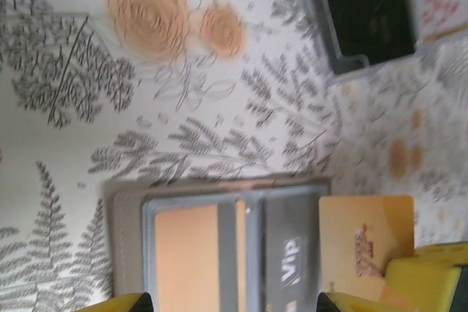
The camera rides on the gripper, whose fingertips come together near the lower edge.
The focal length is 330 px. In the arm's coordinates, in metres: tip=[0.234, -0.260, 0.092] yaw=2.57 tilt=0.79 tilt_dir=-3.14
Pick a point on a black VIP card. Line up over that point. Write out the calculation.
Black VIP card: pixel (289, 218)
Going straight down, the gripper lands at: (132, 258)
Offset right in the image: about 0.100 m
Offset up in the image: about 0.009 m
Image right, in the arm's axes = (cos(yaw), sin(yaw)) = (cos(2.57), sin(2.57)) = (-0.841, 0.541)
Image up, in the arm's axes = (-sin(yaw), cos(yaw)) = (-0.541, -0.841)
Move = offset right * image right + offset up * image up = 0.100 * (-0.841, 0.541) + 0.009 * (-0.541, -0.841) = (-0.089, 0.047) m
New position = tip + move = (0.234, -0.260) + (-0.089, 0.047) = (0.145, -0.213) m
Length of the move = sqrt((-0.089)^2 + 0.047^2) = 0.101 m
Lined up before moving (within 0.02 m)? 0.101 >= 0.02, so no
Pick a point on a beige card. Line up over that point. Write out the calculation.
Beige card: pixel (366, 230)
Going straight down, the gripper lands at: (132, 258)
Offset right in the image: about 0.132 m
Offset up in the image: about 0.000 m
Image right, in the arm's axes = (cos(yaw), sin(yaw)) = (cos(2.57), sin(2.57)) = (-0.841, 0.541)
Image up, in the arm's axes = (-sin(yaw), cos(yaw)) = (-0.541, -0.841)
Move = offset right * image right + offset up * image up = 0.132 * (-0.841, 0.541) + 0.000 * (-0.541, -0.841) = (-0.111, 0.071) m
New position = tip + move = (0.234, -0.260) + (-0.111, 0.071) = (0.123, -0.189) m
Length of the move = sqrt((-0.111)^2 + 0.071^2) = 0.132 m
Lined up before moving (within 0.02 m)? 0.132 >= 0.02, so no
